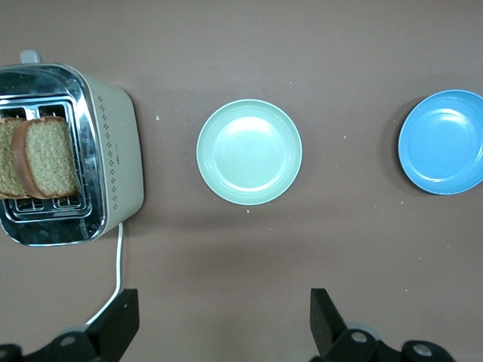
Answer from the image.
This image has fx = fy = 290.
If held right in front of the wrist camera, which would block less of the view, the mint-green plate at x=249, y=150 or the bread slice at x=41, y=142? The bread slice.
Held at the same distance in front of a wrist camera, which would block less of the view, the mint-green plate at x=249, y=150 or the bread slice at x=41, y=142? The bread slice.
